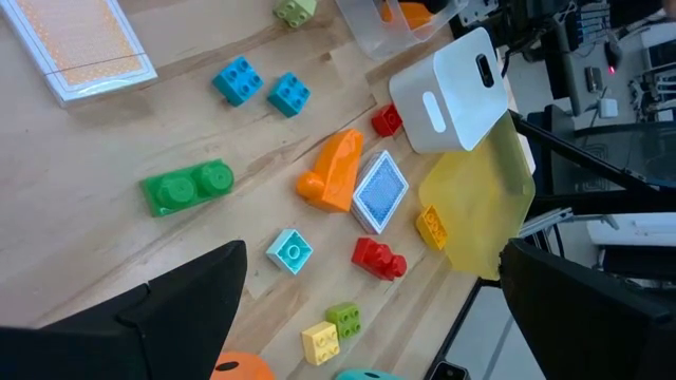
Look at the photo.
Which way, right or left, should the view swing so the shot moves off the red block at pixel column 374, row 258 and onto the green block at pixel column 180, row 189? Answer: Left
Switching sharp focus from the red block at pixel column 374, row 258 to the green block at pixel column 180, row 189, should the focus distance move farther or nearer? Answer: Nearer
Putting the red block at pixel column 374, row 258 and the green block at pixel column 180, row 189 in a lunchbox without changing their sideways order in the image, on which side does the green block at pixel column 180, row 189 end up: left or right? Answer: Left
When a scanner sweeps this picture from top to bottom, does it reach the red block at pixel column 374, row 258 earlier than the green block at pixel column 180, row 189? Answer: No
If a loop walks image rows from top to bottom, which of the blue block at pixel column 238, row 82 or the red block at pixel column 374, row 258 does it hit last? Answer: The red block
Scanning the photo from top to bottom, which of the blue block at pixel column 238, row 82 or the green block at pixel column 180, row 189 would you reach last? Answer: The green block
